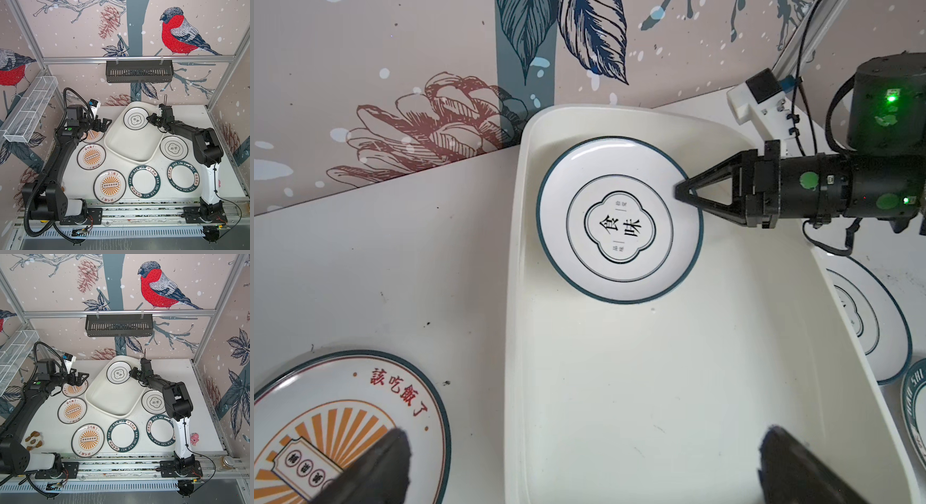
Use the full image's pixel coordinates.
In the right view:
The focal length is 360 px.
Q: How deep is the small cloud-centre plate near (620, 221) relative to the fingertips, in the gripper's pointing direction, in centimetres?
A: 32.3 cm.
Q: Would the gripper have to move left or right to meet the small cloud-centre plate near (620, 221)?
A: Right.
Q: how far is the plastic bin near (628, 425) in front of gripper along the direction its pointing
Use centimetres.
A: 17.0 cm.
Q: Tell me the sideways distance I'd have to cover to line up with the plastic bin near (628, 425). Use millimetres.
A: 46 mm right.
